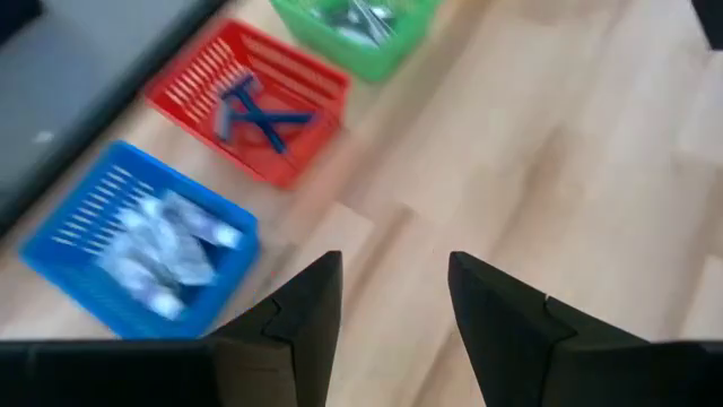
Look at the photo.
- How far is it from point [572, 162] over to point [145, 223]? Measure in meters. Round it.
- 0.37 m
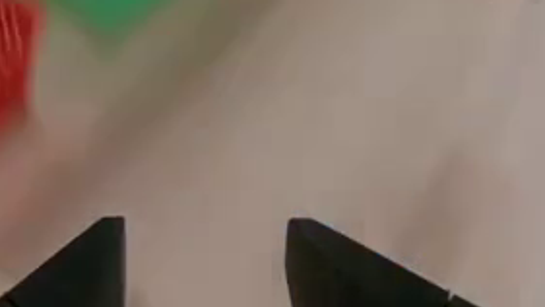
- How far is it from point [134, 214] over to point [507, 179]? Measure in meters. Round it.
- 0.17 m
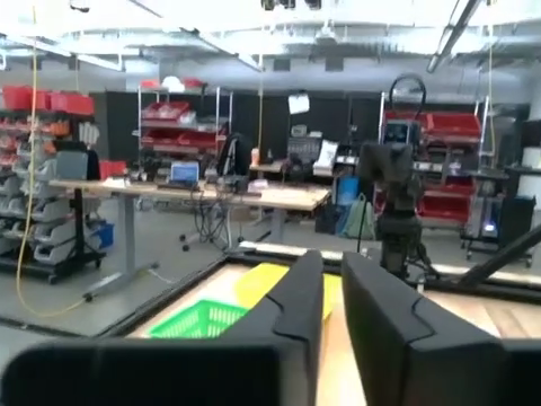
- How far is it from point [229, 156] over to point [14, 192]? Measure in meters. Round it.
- 1.73 m
